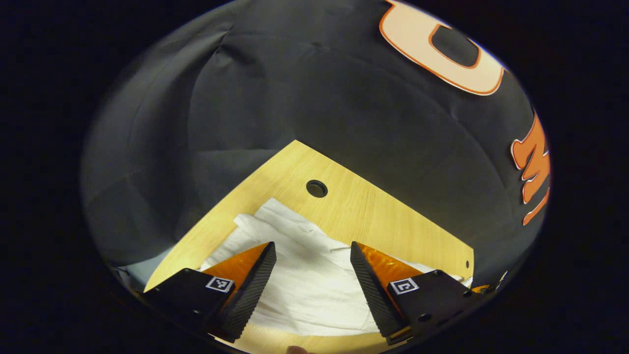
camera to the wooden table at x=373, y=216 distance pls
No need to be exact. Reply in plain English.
40 cm from the camera.
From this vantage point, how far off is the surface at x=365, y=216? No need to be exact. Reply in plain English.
It's 39 cm away.
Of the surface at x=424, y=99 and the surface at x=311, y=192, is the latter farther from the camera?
Yes
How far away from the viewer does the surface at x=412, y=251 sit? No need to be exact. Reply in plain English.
34 cm.
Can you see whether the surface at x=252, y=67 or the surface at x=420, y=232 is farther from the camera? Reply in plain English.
The surface at x=420, y=232 is farther.
